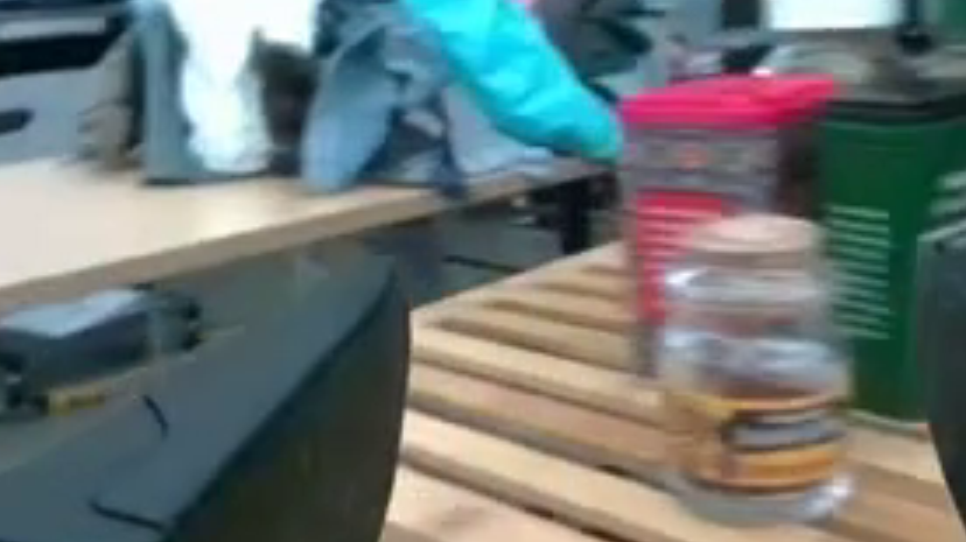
physical length of the cork-topped jar	6.5 cm
measured depth of the cork-topped jar	23.7 cm
width (the cork-topped jar)	4.0 cm
